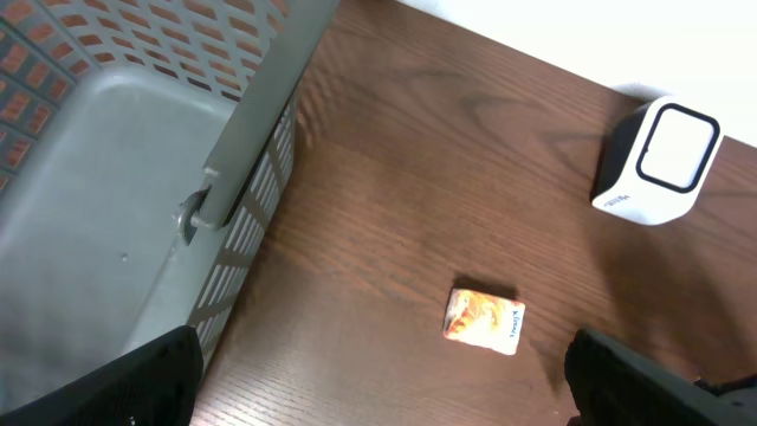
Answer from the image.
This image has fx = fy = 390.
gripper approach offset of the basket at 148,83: 14.0 in
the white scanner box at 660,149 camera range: 15.9 in
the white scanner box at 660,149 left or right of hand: right
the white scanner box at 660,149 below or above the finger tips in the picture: above
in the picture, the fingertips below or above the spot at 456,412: above
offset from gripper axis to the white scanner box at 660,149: right by 11.6 in, down by 1.7 in
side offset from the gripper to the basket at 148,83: left by 9.9 in
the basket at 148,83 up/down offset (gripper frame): up by 0.7 in
